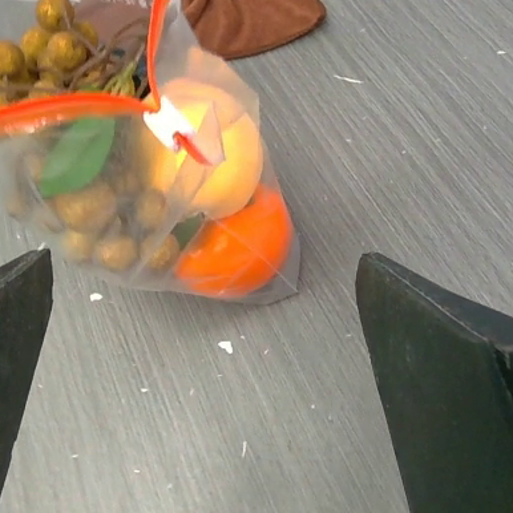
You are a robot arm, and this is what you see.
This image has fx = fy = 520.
**Question:** In the direction the fingers point, how far is the yellow fruit at (226, 190) ahead of the jaws? Give it in millimetres. Answer in JSON.
**Answer:** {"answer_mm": 104}

**Question:** Which of the bag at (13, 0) and the brown cloth at (247, 7) is closer to the fingertips of the robot arm? Answer in JSON.
**Answer:** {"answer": "bag"}

**Question:** Find the left/right offset of the yellow fruit at (226, 190) relative to the tips of the gripper. Give it in millimetres. Answer in JSON. Count left as positive.
**Answer:** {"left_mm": -11}

